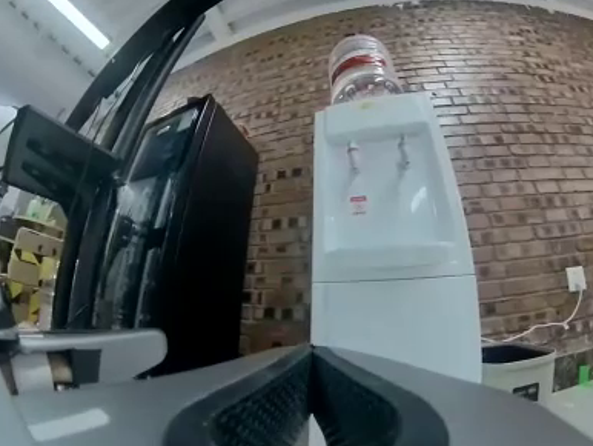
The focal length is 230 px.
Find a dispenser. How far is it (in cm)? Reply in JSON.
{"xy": [389, 249], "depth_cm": 37.4}
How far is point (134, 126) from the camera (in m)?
0.51
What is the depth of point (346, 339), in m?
0.38
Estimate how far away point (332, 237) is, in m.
0.46
